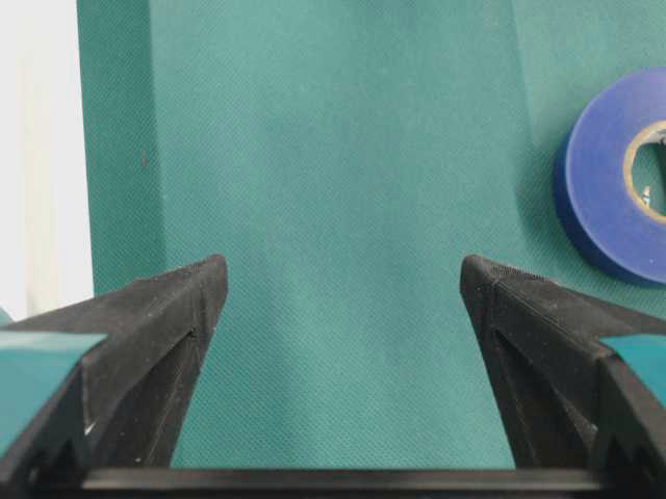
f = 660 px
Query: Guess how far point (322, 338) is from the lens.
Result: 235 mm
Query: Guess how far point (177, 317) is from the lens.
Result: 132 mm
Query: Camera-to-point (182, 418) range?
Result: 140 mm
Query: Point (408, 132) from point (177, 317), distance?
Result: 140 mm
